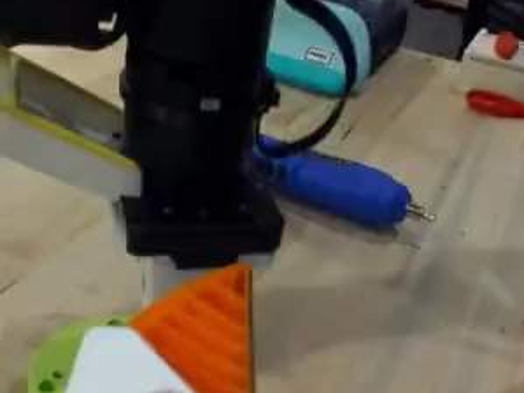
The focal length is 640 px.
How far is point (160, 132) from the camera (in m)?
0.248
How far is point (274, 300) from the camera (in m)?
0.440
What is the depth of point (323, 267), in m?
0.479
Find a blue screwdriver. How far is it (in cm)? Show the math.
Location: (325, 181)
Opposite edges: (334, 215), (351, 162)
Size in pixels = sqrt((351 - 334)^2 + (215 - 162)^2) = 56 px
True size ≈ 4.6 cm
Distance = focal length * true size / size in pixels = 640 * 4.6 / 56 = 52.6 cm
